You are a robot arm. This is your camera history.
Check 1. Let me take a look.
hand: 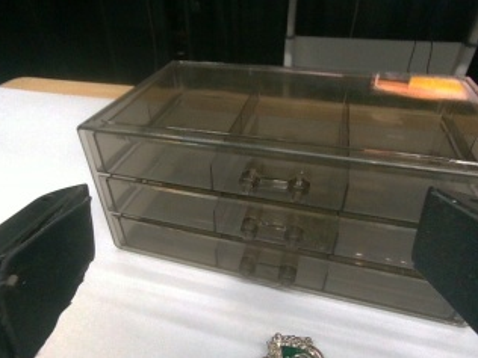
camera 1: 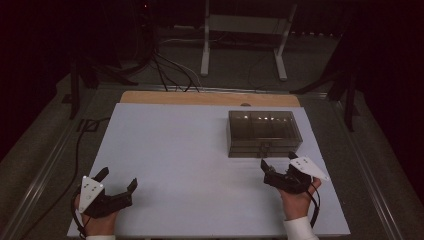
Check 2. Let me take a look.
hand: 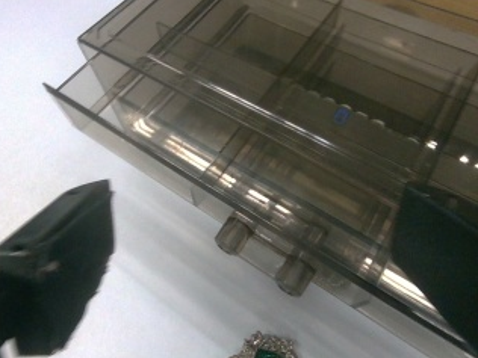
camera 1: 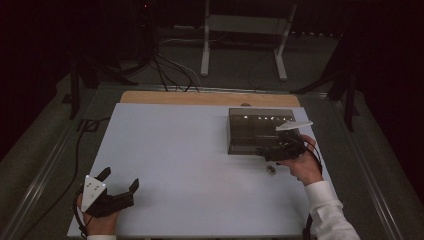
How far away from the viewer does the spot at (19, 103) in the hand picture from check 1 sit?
~47.7 centimetres.

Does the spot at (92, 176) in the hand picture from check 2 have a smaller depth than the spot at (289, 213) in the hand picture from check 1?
Nope.

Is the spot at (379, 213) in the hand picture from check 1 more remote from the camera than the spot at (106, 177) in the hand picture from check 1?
Nope.

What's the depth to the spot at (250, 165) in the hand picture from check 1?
~18.5 centimetres.

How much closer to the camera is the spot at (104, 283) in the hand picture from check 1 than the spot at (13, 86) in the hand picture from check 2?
4.3 centimetres.

